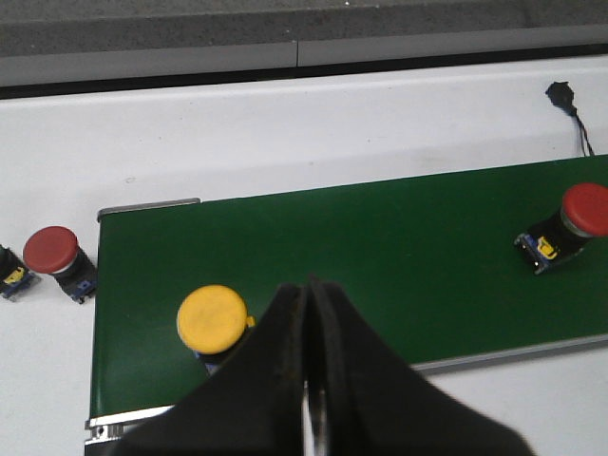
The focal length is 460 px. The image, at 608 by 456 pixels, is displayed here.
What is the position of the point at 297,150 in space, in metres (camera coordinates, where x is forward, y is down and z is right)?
(0.478, -0.058, -0.007)

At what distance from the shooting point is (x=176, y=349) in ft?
1.044

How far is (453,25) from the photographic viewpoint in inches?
18.71

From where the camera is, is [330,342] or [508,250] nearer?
[330,342]

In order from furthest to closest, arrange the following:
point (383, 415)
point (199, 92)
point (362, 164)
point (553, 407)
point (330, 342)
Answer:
point (199, 92), point (362, 164), point (553, 407), point (330, 342), point (383, 415)

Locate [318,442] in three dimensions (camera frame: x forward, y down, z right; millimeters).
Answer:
(99, 49, 3)

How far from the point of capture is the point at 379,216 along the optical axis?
1.216 feet

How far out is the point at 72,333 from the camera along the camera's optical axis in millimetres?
388

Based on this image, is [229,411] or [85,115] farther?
[85,115]

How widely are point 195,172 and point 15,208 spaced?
0.167 meters

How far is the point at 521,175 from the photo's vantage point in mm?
391

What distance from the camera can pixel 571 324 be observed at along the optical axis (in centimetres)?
33.4

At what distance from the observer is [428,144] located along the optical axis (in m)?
0.486

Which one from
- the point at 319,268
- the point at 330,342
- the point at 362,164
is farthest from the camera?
the point at 362,164

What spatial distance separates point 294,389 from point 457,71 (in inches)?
20.78

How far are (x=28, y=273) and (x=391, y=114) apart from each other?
37.5cm

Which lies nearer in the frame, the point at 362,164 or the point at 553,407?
the point at 553,407

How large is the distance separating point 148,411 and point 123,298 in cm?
7.9

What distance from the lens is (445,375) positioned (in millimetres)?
381

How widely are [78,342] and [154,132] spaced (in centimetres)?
21.3

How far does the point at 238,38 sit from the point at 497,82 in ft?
0.956

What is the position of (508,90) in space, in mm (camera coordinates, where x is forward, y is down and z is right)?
(524, -130, 228)

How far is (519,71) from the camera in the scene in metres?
0.537
